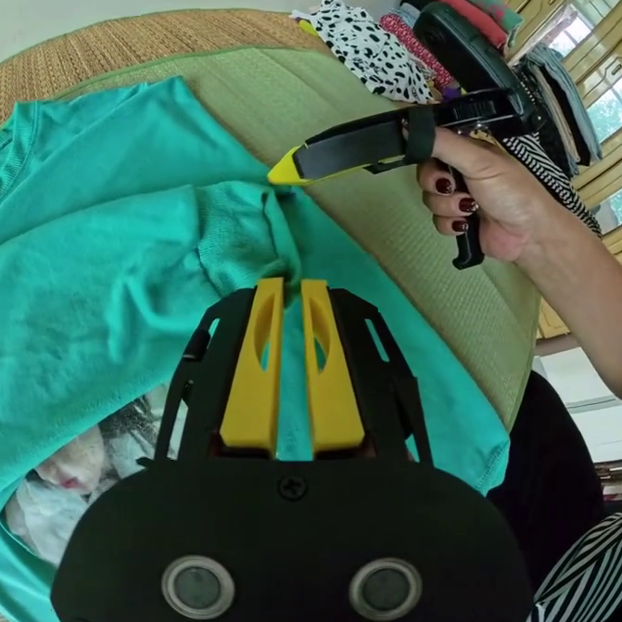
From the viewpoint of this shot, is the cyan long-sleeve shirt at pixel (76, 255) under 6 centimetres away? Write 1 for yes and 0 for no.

0

